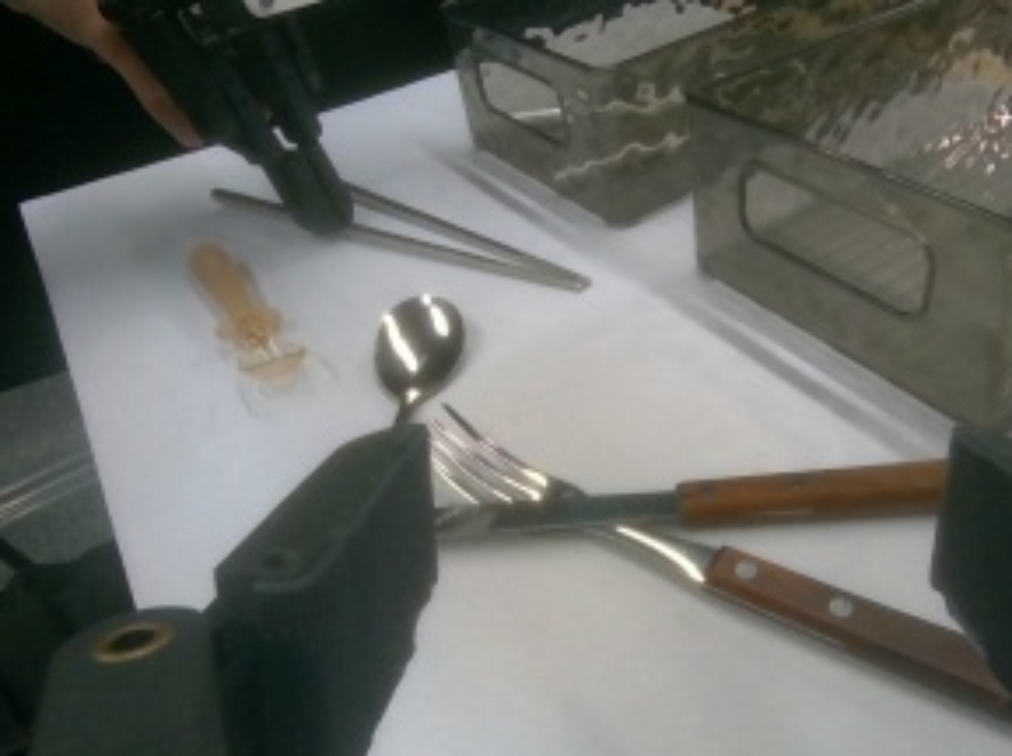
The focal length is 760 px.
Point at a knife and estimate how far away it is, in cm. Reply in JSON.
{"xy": [880, 488], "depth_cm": 22.5}
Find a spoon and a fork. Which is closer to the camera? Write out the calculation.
Spoon: at (421, 334), depth ≈ 30.2 cm
Fork: at (880, 635), depth ≈ 19.1 cm
Compare the depths: 19.1 < 30.2
Closer to the camera: fork
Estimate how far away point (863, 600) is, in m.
0.198
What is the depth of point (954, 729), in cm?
18.2
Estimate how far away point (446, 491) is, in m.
0.256
